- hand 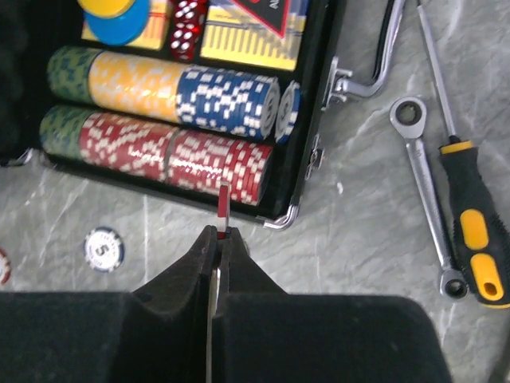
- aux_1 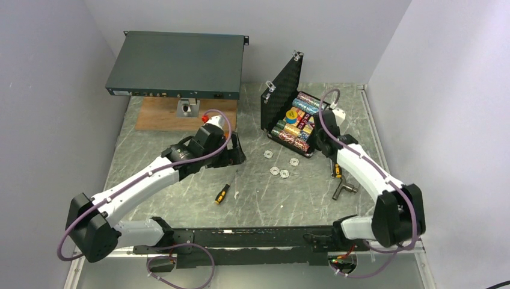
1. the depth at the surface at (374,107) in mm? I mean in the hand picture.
The surface at (374,107) has a depth from the camera of 240mm.
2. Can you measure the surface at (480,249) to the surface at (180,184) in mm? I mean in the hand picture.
As the crow flies, the surface at (480,249) to the surface at (180,184) is 189mm.
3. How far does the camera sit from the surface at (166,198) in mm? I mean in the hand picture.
Relative to the camera, the surface at (166,198) sits at a depth of 244mm.
